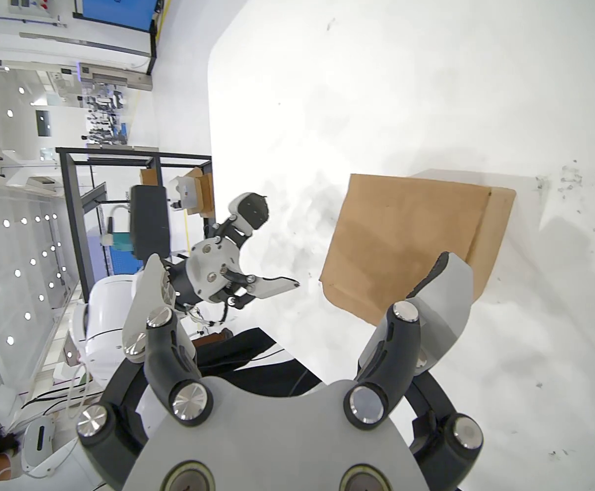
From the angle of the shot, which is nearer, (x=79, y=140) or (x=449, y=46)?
(x=449, y=46)

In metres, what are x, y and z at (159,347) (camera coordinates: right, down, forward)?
(-0.045, 0.033, 0.075)

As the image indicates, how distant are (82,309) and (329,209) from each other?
12.90 inches

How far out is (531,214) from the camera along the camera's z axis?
15.3 cm

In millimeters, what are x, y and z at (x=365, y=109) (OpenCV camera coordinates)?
(67, -139, 237)

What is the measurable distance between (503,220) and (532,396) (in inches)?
5.22

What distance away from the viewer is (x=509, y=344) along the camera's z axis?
17.3 cm

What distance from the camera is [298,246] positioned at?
358mm

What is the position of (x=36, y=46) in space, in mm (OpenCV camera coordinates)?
(-3048, -2324, 2269)

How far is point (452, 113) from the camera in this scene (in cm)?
17.9

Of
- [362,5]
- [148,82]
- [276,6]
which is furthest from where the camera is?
[148,82]

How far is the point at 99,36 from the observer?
2.54 meters

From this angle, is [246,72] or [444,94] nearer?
[444,94]

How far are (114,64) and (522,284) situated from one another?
15.114ft

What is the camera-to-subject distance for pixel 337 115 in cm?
26.5

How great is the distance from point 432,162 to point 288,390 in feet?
2.94

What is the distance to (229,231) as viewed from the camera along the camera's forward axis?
0.28 meters

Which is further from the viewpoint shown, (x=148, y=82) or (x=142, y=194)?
(x=148, y=82)

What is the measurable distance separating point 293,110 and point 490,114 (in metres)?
0.24

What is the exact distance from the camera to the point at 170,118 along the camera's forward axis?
284.5 centimetres

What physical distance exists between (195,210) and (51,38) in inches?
127.13

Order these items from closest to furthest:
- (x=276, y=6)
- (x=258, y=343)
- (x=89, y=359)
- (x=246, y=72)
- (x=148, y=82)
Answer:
1. (x=89, y=359)
2. (x=276, y=6)
3. (x=246, y=72)
4. (x=258, y=343)
5. (x=148, y=82)

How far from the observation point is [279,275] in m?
0.41
